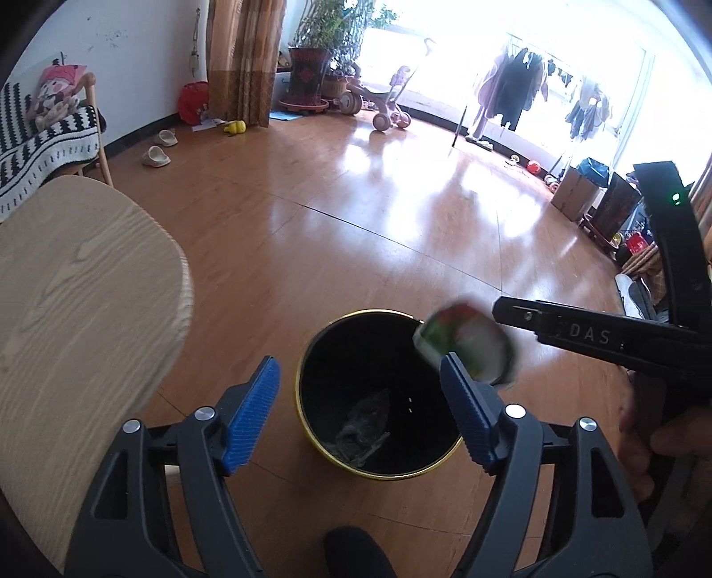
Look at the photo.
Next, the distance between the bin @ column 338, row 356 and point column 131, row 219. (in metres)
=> 0.37
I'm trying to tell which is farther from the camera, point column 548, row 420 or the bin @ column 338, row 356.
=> point column 548, row 420
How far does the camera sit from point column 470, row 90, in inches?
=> 82
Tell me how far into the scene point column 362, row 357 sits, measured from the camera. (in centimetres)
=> 49
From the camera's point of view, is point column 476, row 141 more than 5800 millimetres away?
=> no
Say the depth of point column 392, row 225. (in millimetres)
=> 1021
